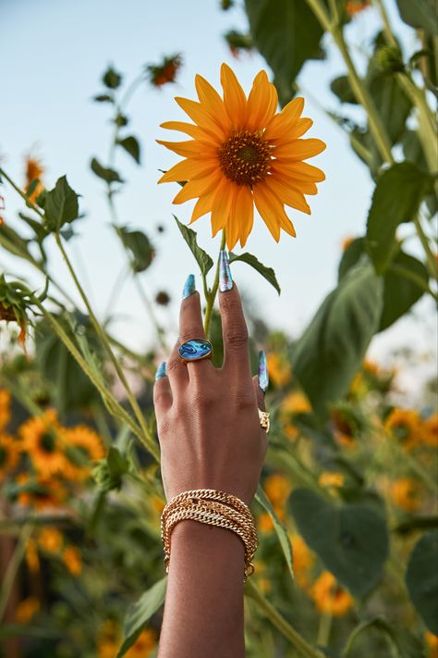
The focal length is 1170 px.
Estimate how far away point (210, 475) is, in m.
0.912
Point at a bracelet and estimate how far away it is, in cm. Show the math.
Location: (212, 516)
Opposite edges: (164, 507), (256, 531)
Size in the image = √((256 − 164)² + (531 − 507)²) = 95 px
Real size ≈ 7.3 cm
Distance = focal length × real size ÷ size in the image = 1170 × 7.3 ÷ 95 = 89.9 cm
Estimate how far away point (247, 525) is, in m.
0.906
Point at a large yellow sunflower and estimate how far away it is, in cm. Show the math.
Location: (243, 156)
Opposite edges: (223, 64), (276, 240)
Size in the image = √((276 − 223)² + (240 − 64)²) = 184 px
Real size ≈ 14.5 cm
Distance = focal length × real size ÷ size in the image = 1170 × 14.5 ÷ 184 = 92.2 cm
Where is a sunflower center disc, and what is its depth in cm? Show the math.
Location: (245, 158)
Opposite edges: (239, 131), (251, 186)
Size in the image = √((251 − 239)² + (186 − 131)²) = 56 px
Real size ≈ 4.4 cm
Distance = focal length × real size ÷ size in the image = 1170 × 4.4 ÷ 56 = 91.9 cm
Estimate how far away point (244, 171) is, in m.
0.914
